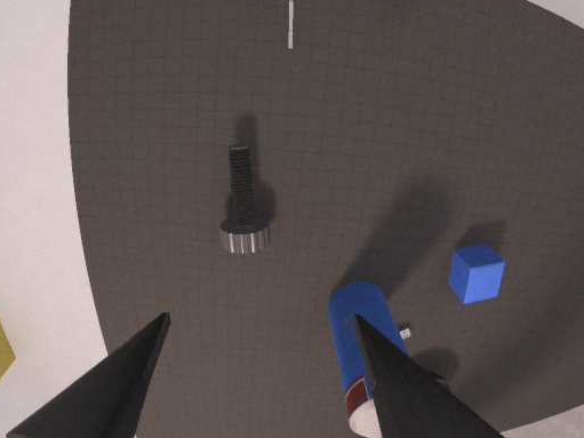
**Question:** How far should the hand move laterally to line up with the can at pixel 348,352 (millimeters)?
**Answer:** 60 right

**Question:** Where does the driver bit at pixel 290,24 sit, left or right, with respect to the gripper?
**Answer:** right

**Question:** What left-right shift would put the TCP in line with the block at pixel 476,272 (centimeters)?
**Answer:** 17.9 right

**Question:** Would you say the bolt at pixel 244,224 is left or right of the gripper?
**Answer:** left

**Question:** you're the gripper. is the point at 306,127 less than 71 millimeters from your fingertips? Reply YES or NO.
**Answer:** NO

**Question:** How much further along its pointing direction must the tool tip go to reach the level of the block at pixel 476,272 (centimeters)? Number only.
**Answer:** 11.4

